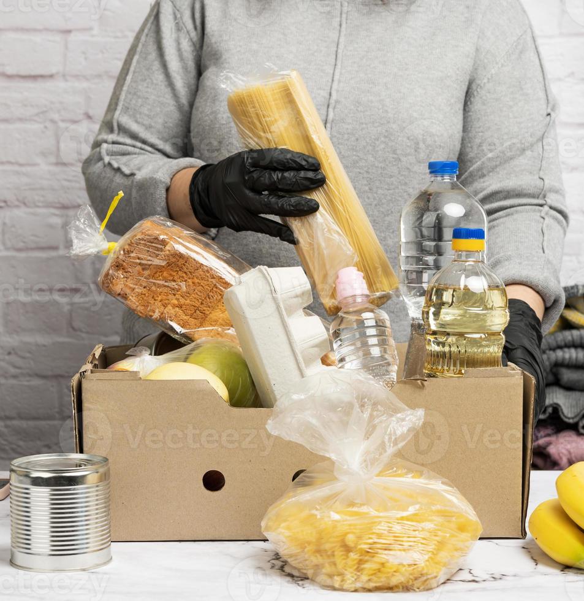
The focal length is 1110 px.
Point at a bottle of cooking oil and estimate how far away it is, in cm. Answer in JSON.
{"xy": [464, 311], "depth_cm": 108.3}
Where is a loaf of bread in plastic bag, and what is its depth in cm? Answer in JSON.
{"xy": [171, 276], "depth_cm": 121.6}
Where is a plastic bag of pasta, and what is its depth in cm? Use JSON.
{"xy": [364, 492], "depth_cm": 96.1}
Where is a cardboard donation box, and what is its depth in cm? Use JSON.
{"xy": [255, 467], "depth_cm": 104.9}
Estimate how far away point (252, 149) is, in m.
1.288
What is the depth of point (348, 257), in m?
1.217
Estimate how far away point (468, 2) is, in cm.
163.0
